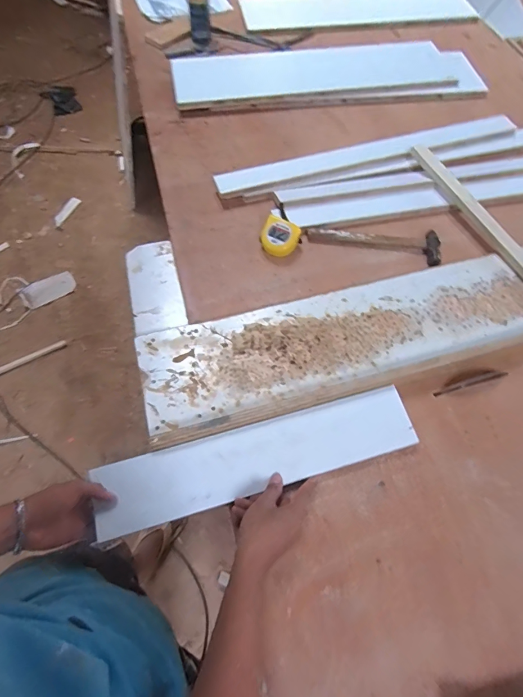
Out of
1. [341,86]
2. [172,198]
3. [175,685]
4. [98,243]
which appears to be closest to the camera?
[175,685]

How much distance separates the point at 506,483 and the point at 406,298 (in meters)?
0.362

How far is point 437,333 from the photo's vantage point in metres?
0.717

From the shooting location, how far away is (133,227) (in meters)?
1.902

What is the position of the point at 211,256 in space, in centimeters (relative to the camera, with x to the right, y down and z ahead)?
(-10.8, -19.7, 81.9)

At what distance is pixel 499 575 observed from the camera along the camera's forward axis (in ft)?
1.839

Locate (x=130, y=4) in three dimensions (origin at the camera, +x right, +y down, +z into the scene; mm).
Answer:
(-454, -1195, 1324)

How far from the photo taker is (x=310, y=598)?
52.9 cm

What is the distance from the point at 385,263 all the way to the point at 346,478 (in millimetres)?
465

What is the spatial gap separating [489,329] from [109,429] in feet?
4.145

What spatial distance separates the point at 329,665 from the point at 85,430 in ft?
3.899

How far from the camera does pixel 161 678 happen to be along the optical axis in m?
0.420

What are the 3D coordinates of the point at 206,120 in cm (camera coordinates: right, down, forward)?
(-14.8, -61.4, 102.7)

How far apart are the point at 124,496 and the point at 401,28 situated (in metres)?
1.625

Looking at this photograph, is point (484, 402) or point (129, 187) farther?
point (129, 187)

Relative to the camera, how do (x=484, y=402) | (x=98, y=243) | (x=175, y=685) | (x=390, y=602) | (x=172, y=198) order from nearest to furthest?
(x=175, y=685) → (x=390, y=602) → (x=484, y=402) → (x=172, y=198) → (x=98, y=243)

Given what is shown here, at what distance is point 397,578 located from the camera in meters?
0.546

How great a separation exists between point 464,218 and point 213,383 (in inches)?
27.15

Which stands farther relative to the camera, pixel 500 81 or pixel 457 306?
pixel 500 81

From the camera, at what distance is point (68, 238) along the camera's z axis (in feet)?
6.076

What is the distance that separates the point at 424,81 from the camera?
110.7 centimetres

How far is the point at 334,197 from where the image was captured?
90.2 cm

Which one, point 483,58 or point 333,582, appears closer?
point 333,582
